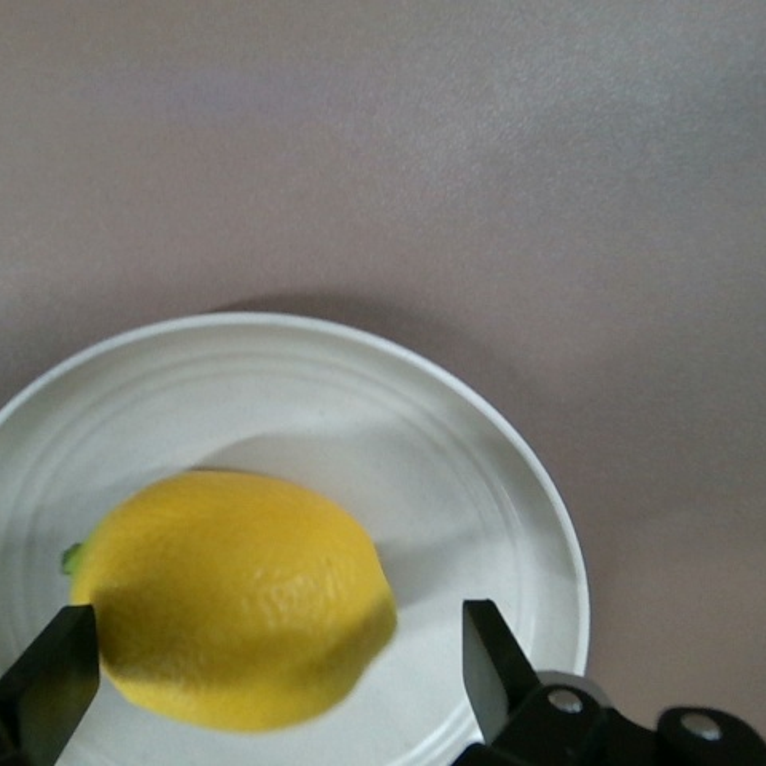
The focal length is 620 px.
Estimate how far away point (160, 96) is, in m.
0.174
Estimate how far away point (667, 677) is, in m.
0.212
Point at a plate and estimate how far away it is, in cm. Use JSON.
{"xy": [288, 359], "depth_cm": 17.6}
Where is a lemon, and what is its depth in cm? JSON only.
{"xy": [232, 600], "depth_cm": 13.5}
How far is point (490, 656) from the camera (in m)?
0.124
